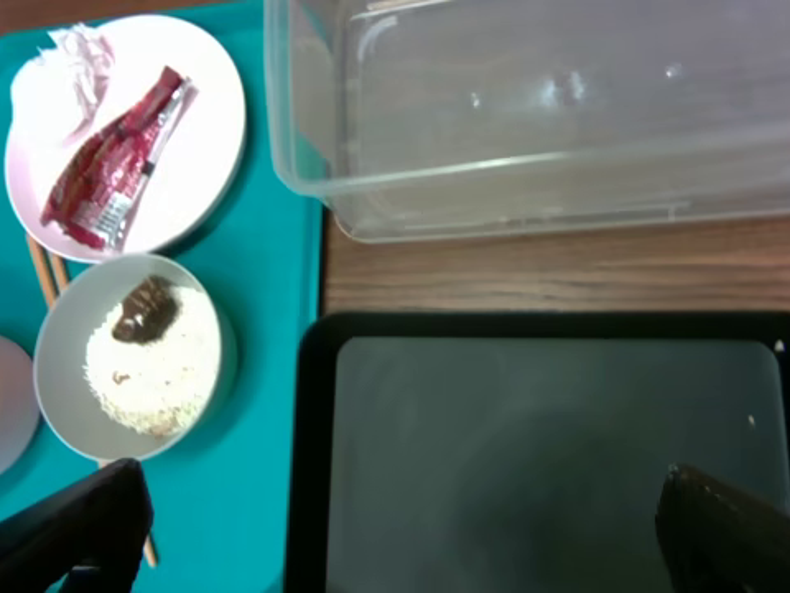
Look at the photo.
what's the side-to-side gap from the fingers to the bowl near 88,430
Left 7.5 inches.
L/R offset to the white plate near 153,42 from the tips?
Left 7.1 inches.
How far do the arm's fingertips sit from the red wrapper near 99,186?
About 14.0 inches.
Can you tell how far the bowl near 88,430 is from the camera?
About 12.7 inches.
